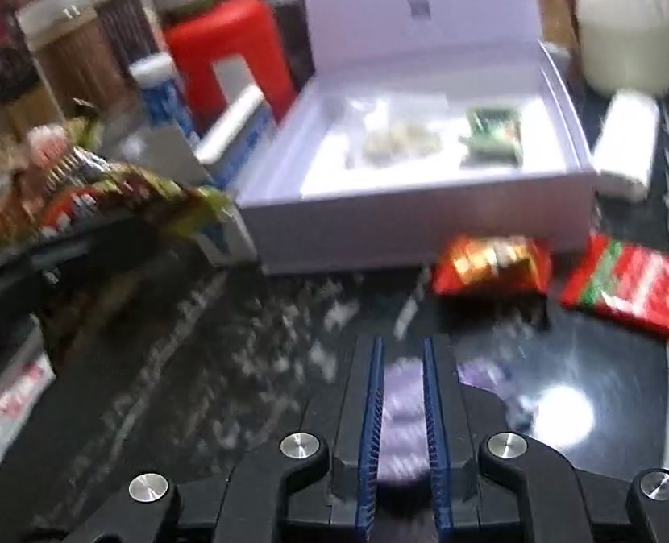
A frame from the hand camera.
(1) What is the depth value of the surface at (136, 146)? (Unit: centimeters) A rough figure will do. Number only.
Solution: 33
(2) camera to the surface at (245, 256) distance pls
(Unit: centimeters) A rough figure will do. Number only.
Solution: 36
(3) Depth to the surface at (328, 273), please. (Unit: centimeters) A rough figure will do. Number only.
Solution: 33
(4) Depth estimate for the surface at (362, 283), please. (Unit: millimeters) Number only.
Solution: 318
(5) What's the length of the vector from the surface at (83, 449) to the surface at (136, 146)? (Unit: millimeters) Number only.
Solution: 209
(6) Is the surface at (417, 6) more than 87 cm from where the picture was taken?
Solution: No
